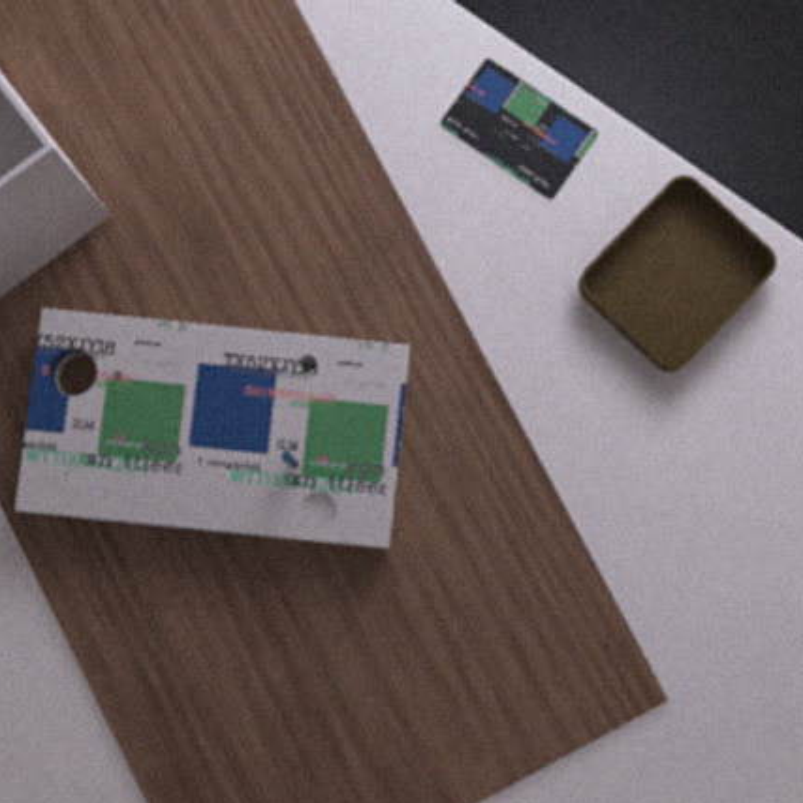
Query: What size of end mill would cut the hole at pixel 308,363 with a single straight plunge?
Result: 10 millimetres
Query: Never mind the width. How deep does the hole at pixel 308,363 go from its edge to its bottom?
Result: 11 millimetres
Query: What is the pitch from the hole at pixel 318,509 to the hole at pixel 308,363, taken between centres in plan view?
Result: 87 millimetres
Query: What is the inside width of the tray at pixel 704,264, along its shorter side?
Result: 80 millimetres
